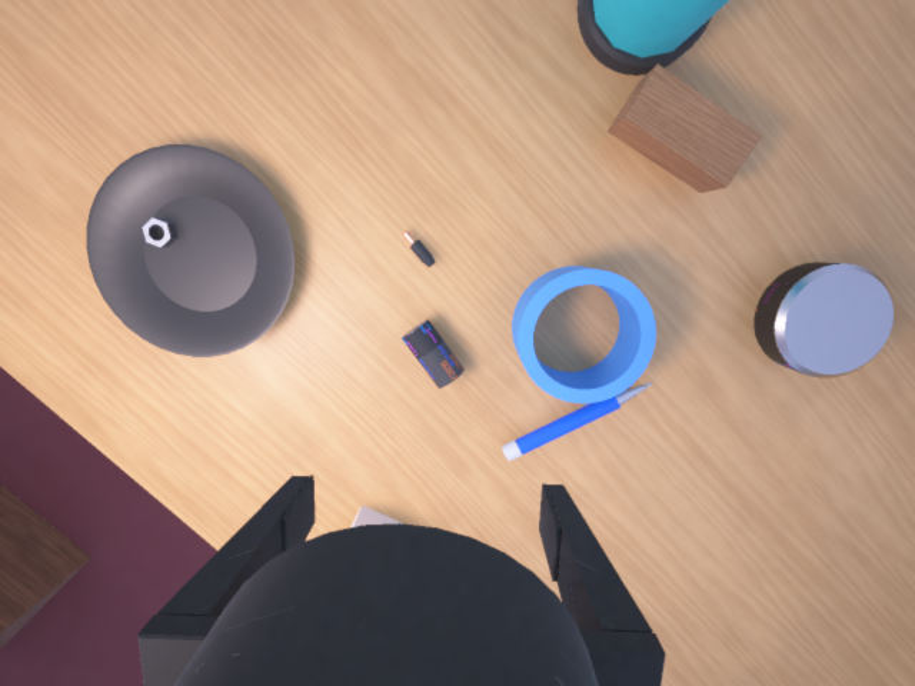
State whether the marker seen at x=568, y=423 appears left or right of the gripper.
Right.

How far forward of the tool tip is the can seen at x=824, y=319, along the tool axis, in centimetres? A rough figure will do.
~19 cm.

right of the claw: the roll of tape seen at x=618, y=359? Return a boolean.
True

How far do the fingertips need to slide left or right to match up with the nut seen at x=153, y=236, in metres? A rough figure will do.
0.23 m left.

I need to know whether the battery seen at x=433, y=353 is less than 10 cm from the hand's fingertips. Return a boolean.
False

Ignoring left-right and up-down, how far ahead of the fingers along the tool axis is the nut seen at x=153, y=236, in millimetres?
~220 mm.

